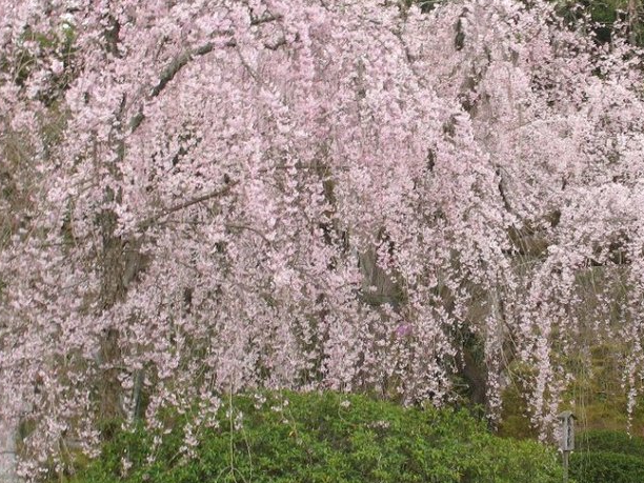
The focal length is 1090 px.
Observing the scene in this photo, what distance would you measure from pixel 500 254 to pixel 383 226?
2.70 feet

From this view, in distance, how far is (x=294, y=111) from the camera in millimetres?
5969

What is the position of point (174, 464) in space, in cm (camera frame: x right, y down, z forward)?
(-79, 119, 588)

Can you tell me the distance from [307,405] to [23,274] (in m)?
1.69

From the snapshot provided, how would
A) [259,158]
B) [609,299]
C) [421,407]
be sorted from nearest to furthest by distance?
1. [259,158]
2. [421,407]
3. [609,299]

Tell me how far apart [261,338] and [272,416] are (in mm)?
578

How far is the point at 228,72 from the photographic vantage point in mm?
5840

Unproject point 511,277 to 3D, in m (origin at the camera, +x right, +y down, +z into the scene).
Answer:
(1.30, 0.24, 7.36)

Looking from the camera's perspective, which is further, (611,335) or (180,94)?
(611,335)

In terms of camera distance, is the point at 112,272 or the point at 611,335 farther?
the point at 611,335

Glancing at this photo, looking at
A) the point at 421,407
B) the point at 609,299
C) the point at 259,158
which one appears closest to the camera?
the point at 259,158

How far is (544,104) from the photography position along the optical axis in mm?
10133

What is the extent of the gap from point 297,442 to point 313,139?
1.70 meters

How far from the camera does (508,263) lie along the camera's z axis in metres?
7.73

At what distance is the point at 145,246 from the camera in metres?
5.64

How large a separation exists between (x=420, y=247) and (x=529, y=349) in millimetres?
1386

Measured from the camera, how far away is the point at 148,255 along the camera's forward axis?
20.2ft

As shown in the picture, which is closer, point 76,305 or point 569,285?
point 76,305

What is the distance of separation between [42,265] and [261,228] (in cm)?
111

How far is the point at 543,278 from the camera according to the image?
8.25 meters

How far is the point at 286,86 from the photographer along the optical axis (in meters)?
6.08

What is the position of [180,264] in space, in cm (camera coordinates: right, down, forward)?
(-77, 13, 600)

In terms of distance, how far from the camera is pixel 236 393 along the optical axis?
610 cm
